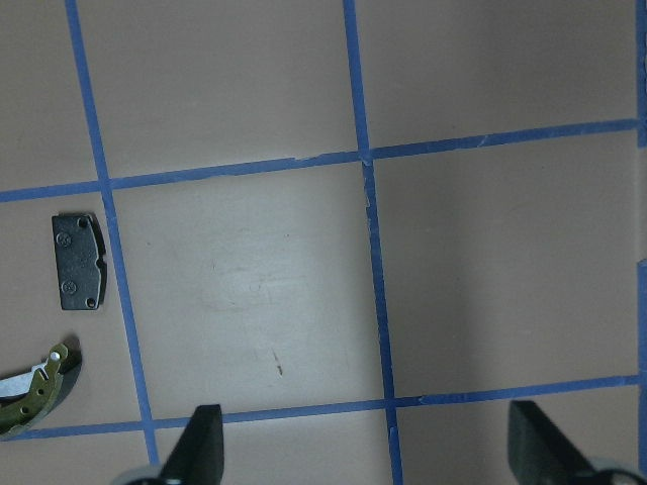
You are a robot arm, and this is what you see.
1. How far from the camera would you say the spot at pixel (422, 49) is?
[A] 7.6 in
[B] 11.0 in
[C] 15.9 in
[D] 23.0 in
C
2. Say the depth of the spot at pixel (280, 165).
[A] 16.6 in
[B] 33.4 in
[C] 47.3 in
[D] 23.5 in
A
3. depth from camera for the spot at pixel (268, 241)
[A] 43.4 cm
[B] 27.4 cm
A
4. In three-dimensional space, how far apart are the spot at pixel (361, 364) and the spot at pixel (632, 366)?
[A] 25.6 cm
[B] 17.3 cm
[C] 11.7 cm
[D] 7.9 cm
A
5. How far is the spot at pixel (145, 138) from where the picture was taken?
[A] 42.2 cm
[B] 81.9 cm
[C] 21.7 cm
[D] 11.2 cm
A
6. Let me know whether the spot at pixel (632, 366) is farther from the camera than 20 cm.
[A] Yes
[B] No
A
